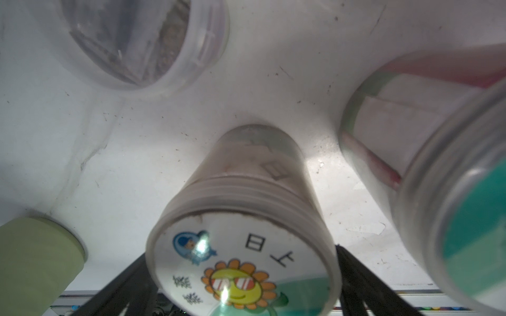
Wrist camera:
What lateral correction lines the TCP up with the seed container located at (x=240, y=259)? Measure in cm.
left: 0.3 centimeters
